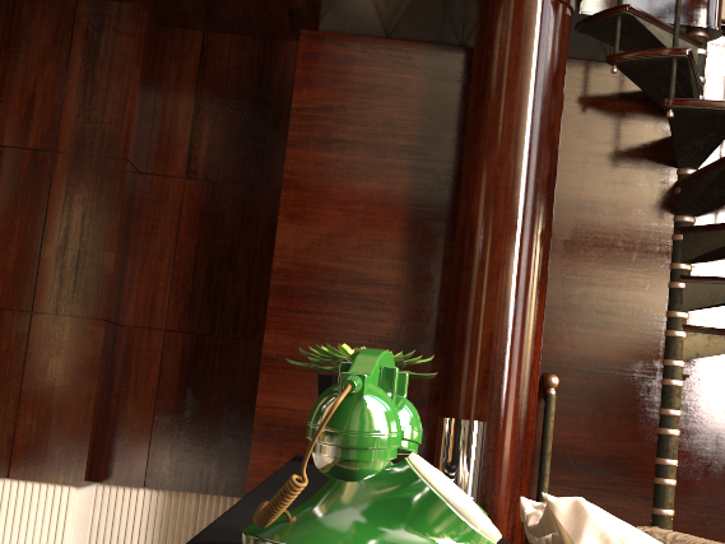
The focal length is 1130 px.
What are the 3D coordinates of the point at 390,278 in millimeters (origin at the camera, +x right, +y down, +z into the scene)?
(96, 22, 3890)

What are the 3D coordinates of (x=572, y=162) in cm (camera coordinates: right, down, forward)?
(73, -38, 394)

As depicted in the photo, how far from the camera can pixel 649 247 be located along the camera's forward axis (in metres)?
3.91

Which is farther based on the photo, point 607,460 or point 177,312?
point 177,312

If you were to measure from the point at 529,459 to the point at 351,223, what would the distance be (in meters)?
1.02

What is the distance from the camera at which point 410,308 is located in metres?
3.88

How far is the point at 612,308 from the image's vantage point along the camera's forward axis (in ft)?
12.7

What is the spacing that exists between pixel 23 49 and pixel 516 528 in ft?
8.33

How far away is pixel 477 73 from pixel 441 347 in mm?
929

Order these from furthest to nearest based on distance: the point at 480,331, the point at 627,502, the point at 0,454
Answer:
the point at 0,454
the point at 627,502
the point at 480,331

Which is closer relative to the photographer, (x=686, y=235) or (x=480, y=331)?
(x=480, y=331)

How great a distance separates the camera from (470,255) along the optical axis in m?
3.56

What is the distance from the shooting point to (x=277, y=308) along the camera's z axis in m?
3.87

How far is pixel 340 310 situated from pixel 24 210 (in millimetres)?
1288

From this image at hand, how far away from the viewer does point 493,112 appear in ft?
11.8

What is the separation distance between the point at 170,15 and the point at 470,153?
150 centimetres

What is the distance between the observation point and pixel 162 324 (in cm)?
442

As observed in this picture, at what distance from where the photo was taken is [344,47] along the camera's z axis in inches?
157

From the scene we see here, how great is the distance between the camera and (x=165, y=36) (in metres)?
4.55

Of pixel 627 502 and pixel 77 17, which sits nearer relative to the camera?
pixel 627 502

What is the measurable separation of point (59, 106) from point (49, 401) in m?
1.11

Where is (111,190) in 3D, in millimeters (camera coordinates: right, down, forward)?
(-940, -305, 4234)

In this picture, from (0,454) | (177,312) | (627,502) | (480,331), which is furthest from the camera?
(177,312)
